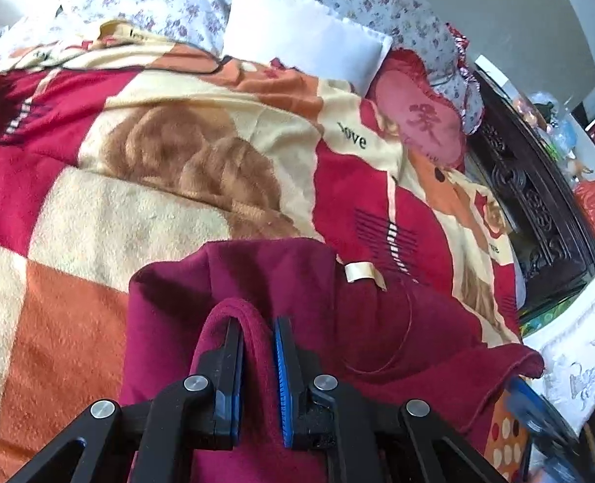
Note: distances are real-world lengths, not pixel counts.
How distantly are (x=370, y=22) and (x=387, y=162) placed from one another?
0.51 m

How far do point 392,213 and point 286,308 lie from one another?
0.894 ft

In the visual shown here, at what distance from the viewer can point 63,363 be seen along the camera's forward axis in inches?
5.49

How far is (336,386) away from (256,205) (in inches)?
9.31

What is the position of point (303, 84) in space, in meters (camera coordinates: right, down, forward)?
(0.015, -0.240, 0.420)

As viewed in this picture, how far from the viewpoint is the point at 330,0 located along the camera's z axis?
0.58 m

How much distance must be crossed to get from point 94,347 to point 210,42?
0.64 m

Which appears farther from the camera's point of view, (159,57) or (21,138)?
(159,57)

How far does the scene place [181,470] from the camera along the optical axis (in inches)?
1.86

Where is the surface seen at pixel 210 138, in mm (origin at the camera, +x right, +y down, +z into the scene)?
(-80, -99, 265)

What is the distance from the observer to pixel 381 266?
14.27 inches

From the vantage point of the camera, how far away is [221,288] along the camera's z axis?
170 millimetres

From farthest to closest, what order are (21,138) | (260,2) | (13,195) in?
(260,2) > (21,138) > (13,195)

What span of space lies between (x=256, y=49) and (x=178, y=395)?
2.087 feet

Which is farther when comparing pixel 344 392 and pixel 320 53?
pixel 320 53

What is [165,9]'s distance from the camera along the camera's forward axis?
0.47 metres

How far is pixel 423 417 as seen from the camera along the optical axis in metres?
0.07

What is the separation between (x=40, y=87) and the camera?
215 mm

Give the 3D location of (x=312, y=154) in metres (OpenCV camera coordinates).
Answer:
(0.020, -0.108, 0.364)

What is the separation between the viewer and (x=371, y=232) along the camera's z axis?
39.0cm

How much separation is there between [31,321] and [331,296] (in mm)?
221

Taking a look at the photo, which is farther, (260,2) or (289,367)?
(260,2)

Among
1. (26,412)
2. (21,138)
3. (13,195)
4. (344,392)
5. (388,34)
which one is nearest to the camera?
(344,392)
